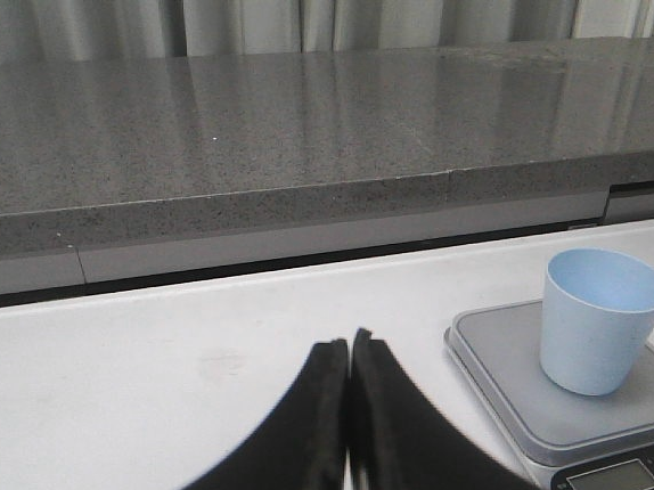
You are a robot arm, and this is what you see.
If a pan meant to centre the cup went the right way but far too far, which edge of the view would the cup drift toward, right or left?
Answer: left
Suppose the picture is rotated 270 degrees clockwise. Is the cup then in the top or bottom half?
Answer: top
